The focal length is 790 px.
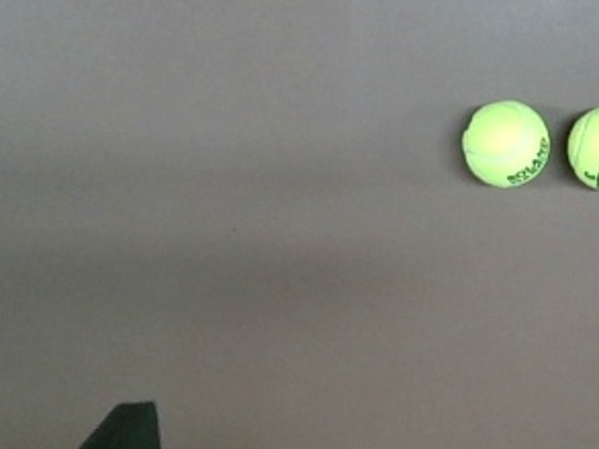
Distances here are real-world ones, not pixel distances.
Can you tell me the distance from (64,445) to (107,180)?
240mm

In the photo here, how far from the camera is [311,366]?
0.70 m

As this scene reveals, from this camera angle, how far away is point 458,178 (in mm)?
644

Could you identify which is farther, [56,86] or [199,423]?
[199,423]

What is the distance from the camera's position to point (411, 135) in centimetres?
64.3

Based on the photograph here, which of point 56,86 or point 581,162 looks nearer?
point 581,162

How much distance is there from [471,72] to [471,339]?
227 mm

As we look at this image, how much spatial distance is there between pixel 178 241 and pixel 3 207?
5.90 inches

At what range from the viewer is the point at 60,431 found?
758 mm

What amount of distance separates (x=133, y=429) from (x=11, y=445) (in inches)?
26.40

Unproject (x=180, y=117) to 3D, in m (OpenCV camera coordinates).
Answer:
(-0.095, -0.090, 0.673)

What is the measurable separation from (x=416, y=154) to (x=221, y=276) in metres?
0.19

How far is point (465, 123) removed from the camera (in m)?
0.63

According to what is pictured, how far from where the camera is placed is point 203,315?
0.71m

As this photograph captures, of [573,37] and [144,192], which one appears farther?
[144,192]

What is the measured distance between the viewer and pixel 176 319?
715mm

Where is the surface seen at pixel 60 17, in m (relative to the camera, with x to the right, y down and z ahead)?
(-0.192, -0.170, 0.671)

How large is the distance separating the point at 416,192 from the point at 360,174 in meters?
0.05

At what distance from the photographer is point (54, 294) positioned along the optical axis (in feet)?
2.39

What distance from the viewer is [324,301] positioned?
0.69 meters

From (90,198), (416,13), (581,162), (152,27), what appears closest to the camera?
(581,162)

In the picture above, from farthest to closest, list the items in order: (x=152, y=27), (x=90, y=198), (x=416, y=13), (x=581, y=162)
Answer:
(x=90, y=198) > (x=152, y=27) > (x=416, y=13) > (x=581, y=162)

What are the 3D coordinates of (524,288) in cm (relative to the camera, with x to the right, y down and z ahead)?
(18.9, 5.5, 65.6)
